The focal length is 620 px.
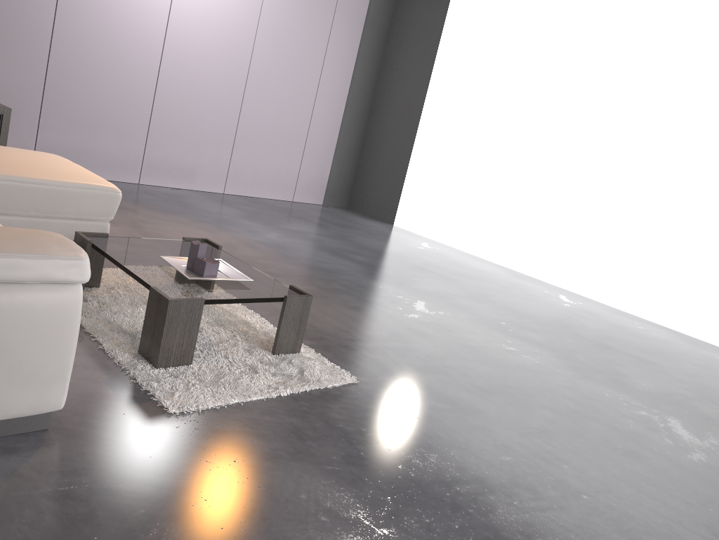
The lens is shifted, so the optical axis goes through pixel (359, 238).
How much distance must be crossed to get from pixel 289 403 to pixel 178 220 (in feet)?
9.97

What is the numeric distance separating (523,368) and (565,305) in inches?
86.8

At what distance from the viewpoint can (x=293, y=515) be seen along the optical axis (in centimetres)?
166

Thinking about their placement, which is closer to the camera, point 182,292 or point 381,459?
point 381,459

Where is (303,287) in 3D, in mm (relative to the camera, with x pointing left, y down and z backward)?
(351, 306, -3915)

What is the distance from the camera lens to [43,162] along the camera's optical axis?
3.69 meters

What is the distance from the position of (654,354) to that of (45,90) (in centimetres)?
535

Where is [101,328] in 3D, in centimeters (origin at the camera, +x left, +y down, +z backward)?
(106, 36, -254)

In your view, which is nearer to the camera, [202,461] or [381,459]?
[202,461]

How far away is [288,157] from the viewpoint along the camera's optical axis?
7.42m

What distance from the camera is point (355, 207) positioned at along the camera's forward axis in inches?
326

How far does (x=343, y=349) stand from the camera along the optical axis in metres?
3.01

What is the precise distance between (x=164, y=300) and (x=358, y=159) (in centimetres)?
617

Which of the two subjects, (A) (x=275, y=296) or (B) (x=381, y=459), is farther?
(A) (x=275, y=296)

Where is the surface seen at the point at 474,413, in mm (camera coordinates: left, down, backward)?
(-485, 734, -2630)

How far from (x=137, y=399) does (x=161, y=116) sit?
15.2 ft

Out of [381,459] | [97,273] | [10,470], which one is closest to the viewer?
[10,470]

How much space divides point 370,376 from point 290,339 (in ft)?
1.28

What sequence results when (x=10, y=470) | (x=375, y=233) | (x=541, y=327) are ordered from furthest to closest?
(x=375, y=233) > (x=541, y=327) > (x=10, y=470)

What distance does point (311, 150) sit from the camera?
763cm

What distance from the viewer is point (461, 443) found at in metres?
2.33

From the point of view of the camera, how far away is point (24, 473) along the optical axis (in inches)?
61.9

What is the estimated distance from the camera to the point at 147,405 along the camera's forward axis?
6.72 ft
